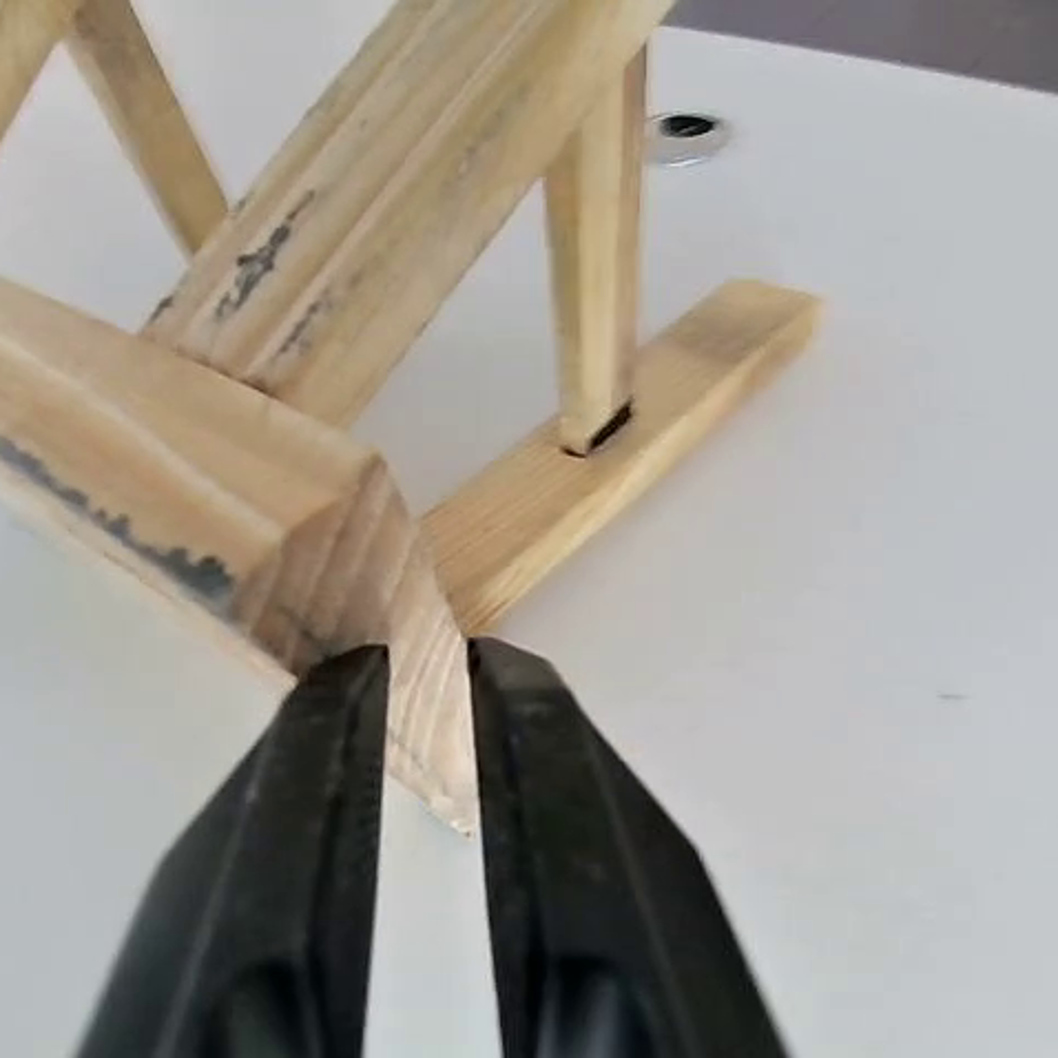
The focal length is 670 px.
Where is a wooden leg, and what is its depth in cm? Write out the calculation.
Position in the image: (111, 49)
Endpoints: (117, 137), (179, 107)
Size in the image = sqrt((179 - 117)^2 + (137 - 107)^2) = 69 px
True size: about 2.0 cm
Distance = focal length * true size / size in the image = 670 * 2.0 / 69 = 19.4 cm
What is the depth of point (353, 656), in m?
0.09
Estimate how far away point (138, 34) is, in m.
0.18
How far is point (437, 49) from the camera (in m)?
0.11
